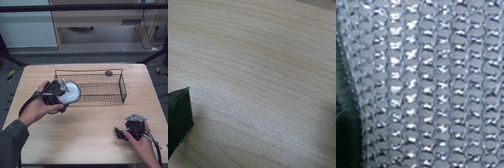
Input: Estimate depth: the point at (407, 106).
Output: Approx. 7.7 centimeters.
Input: Depth of the point at (425, 89) from the viewer?
Output: Approx. 7.6 centimeters.
Input: Work out how far the point at (352, 110) is from the camera's viewpoint.
Output: Approx. 8.2 centimeters.
Input: What's the camera's distance to the point at (383, 37)?
Output: Approx. 7.6 centimeters.
